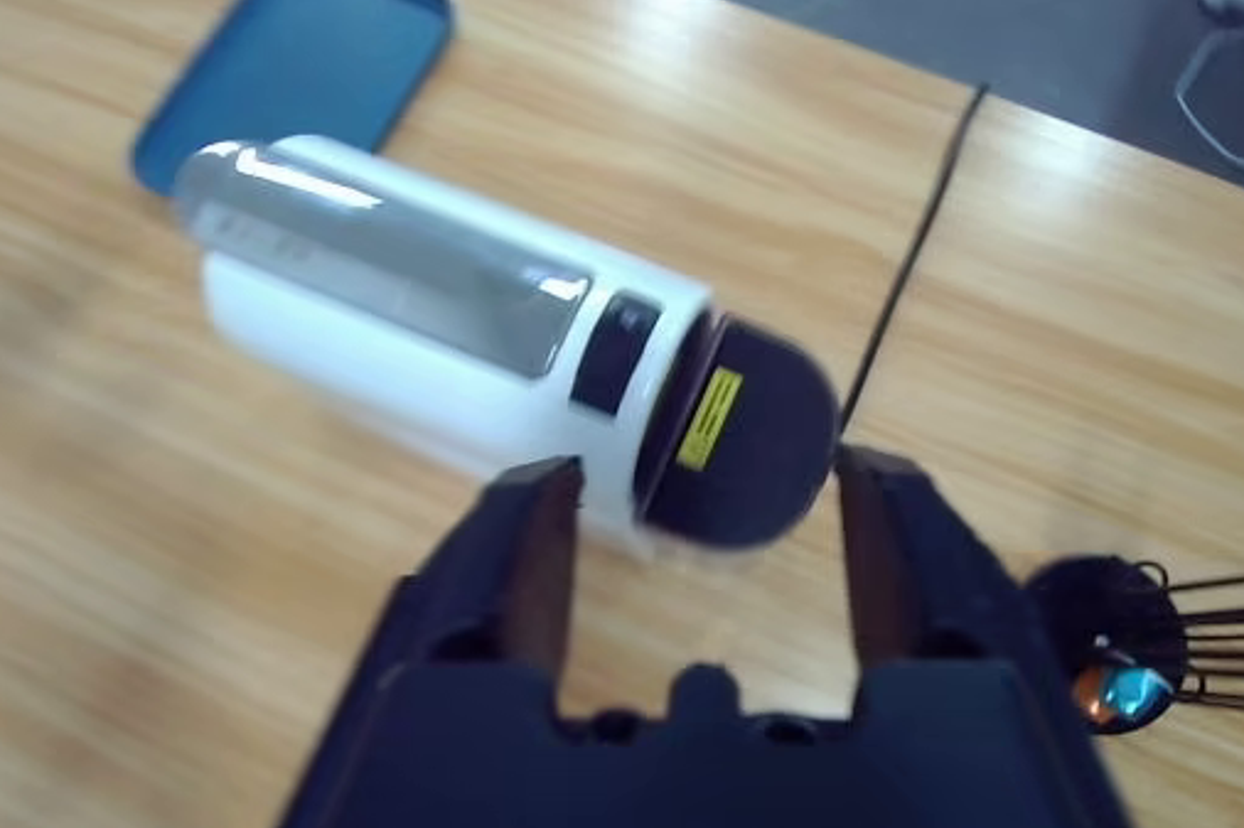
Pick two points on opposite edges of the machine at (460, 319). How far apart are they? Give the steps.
True size ~ 28.3 cm
Edges: (175, 186), (819, 486)
Apparent size = sqrt((819 - 175)**2 + (486 - 186)**2) = 710 px
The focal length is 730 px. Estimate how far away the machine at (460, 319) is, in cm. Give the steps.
Depth = focal length * true size / apparent size = 730 * 28.3 / 710 = 29.1 cm
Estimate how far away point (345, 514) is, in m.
0.483
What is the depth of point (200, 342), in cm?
50.6
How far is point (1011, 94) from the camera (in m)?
1.446
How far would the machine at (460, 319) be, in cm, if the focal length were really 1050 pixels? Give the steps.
Depth = focal length * true size / apparent size = 1050 * 28.3 / 710 = 41.9 cm
